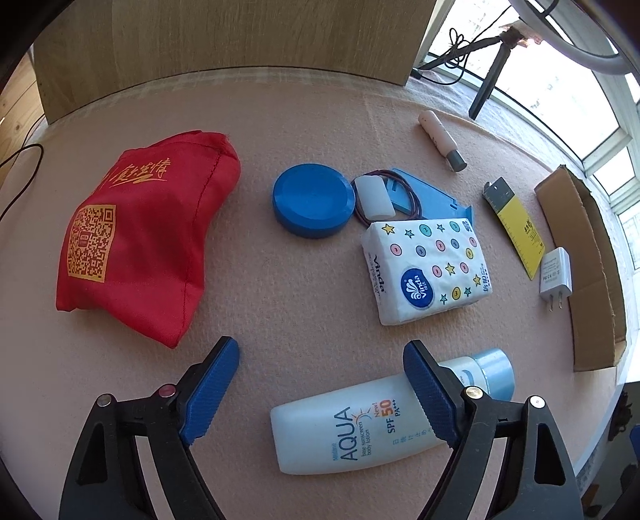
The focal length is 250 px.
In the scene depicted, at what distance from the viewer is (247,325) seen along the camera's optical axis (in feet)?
0.403

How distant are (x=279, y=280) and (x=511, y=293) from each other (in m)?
0.189

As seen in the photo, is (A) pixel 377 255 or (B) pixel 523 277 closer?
(A) pixel 377 255

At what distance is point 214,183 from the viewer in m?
0.108

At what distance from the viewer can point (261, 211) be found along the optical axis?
0.145 m

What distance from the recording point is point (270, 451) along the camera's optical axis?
103 mm

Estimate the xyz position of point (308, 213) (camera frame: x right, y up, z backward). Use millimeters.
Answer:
(-7, 33, -136)

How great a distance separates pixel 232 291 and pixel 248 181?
74mm

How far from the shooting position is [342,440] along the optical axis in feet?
0.292

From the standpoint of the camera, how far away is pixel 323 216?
13.7 centimetres

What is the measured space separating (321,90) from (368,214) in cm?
16.2

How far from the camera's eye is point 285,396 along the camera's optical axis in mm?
115

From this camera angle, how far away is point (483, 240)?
0.573 ft

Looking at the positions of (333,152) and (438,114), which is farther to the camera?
(438,114)

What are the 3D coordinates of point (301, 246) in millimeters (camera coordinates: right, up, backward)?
(-12, 15, -143)

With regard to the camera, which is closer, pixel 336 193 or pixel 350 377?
pixel 350 377

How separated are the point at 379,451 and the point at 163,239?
0.446 feet

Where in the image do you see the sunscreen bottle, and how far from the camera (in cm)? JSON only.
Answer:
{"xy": [360, 424], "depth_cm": 9.2}
